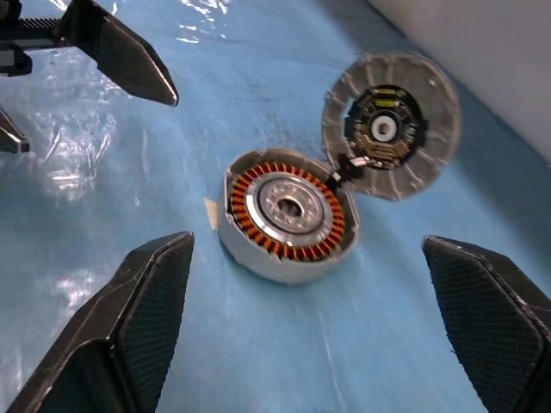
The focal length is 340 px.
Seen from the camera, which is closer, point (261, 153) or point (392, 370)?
point (392, 370)

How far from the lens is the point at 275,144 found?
11.73 inches

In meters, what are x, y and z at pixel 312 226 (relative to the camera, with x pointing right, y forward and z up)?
(0.026, 0.216, -0.011)

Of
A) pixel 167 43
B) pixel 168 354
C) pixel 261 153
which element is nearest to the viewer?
pixel 168 354

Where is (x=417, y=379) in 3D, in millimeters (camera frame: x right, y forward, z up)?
(89, 205, -103)

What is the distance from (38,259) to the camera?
0.584 feet

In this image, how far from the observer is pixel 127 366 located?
63 mm

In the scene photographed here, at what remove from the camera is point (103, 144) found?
0.784ft

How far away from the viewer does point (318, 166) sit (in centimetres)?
24.3

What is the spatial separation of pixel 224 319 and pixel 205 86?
226 millimetres

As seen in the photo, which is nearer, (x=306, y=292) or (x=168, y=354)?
(x=168, y=354)

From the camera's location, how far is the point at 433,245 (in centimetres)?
10.0

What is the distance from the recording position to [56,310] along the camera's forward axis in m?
0.167

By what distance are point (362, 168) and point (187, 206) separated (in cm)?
12.1

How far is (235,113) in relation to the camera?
0.310 m

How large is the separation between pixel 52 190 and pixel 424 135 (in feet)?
0.746

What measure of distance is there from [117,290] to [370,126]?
19.5cm

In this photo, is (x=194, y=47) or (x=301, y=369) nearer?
(x=301, y=369)

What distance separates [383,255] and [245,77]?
0.228m

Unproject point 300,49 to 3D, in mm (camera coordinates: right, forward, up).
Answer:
(39, 446, 211)

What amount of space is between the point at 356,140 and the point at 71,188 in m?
0.187

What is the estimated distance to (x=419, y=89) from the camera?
0.646ft

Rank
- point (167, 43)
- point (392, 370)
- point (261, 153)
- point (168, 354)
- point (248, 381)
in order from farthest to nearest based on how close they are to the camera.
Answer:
1. point (167, 43)
2. point (261, 153)
3. point (392, 370)
4. point (248, 381)
5. point (168, 354)
